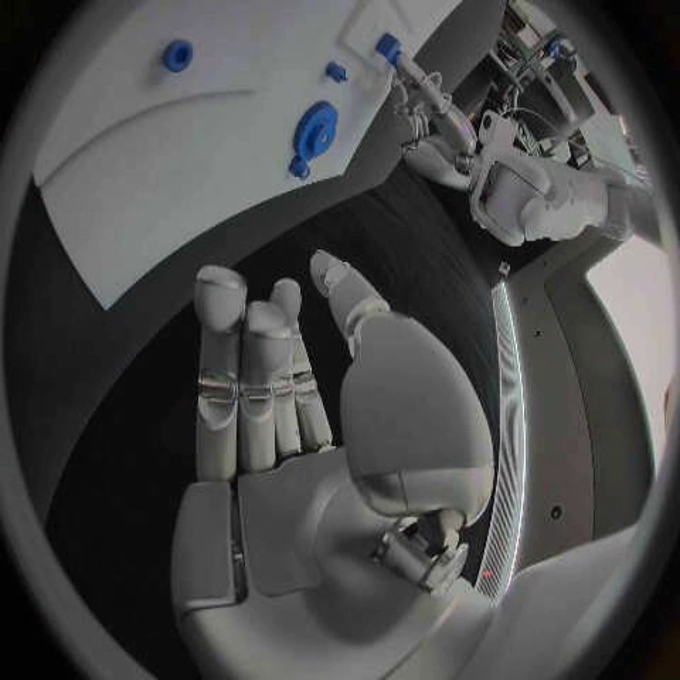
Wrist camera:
**Question:** Say whether point (x=330, y=174) sits closer to the lens than point (x=353, y=132) does.
**Answer:** nope

**Question:** Depth check: is point (x=197, y=217) in front of point (x=316, y=160) from the camera's point of view?
**Answer:** yep

**Question:** How far off is point (x=173, y=293) from whoever took this picture, in millimetres? No need to be exact.
**Answer:** 169

**Question:** does point (x=169, y=312) exceed 300 mm in distance from the camera
**Answer:** nope

**Question:** For this image, determine the depth of point (x=234, y=183). Answer in millimetres. No need to be exact.
**Answer:** 142

